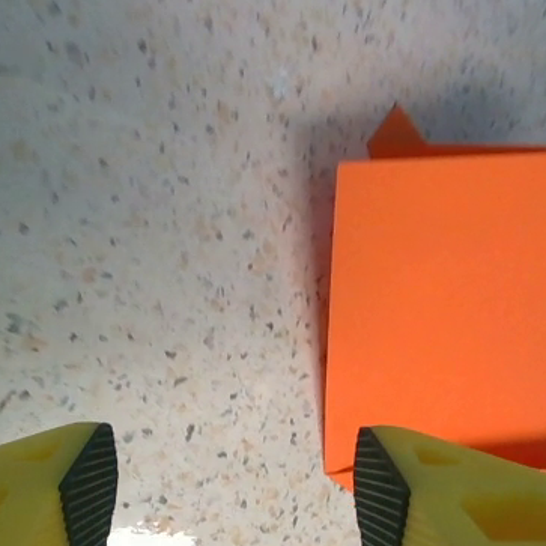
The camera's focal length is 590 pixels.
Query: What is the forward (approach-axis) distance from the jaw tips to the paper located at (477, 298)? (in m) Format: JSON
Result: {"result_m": 0.077}
